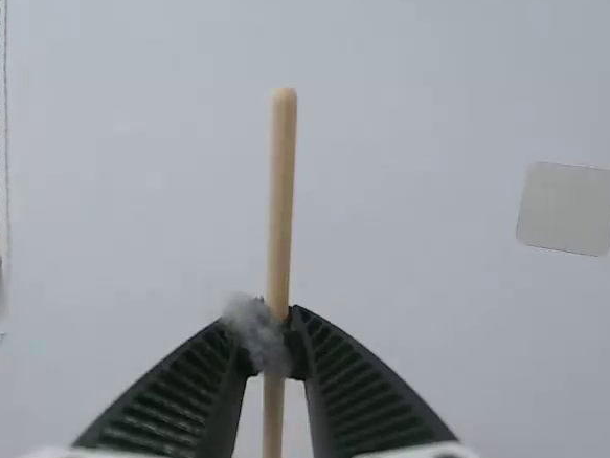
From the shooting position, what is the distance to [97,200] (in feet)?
1.466

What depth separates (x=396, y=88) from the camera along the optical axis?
13.58 inches

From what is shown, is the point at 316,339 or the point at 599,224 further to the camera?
the point at 599,224

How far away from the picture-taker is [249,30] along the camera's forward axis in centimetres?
37.7

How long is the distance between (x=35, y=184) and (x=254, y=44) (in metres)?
0.265

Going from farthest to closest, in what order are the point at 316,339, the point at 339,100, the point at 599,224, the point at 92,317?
the point at 92,317
the point at 339,100
the point at 599,224
the point at 316,339

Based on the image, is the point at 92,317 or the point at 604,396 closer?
the point at 604,396

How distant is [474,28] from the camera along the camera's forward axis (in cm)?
32.6

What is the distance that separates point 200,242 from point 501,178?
250 millimetres

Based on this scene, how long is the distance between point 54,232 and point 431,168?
14.29 inches

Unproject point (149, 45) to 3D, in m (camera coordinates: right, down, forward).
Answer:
(-0.135, -0.159, 0.409)

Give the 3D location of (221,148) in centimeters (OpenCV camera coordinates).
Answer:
(-7.1, -6.8, 39.9)

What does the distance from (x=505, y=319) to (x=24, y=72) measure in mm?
480

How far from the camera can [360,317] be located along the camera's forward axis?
0.372 meters

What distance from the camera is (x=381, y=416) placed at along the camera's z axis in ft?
0.284

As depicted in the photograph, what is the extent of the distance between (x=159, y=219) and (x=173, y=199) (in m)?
0.023

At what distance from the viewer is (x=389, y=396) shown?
0.297ft

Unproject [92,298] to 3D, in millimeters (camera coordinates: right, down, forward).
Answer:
(-206, 67, 461)

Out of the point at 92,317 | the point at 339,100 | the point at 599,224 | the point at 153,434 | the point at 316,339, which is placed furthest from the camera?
the point at 92,317

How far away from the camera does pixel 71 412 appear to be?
485 mm

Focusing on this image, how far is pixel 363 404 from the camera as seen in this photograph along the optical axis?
0.089m

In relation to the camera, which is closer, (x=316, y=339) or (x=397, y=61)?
(x=316, y=339)

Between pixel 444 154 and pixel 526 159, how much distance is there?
0.054 m
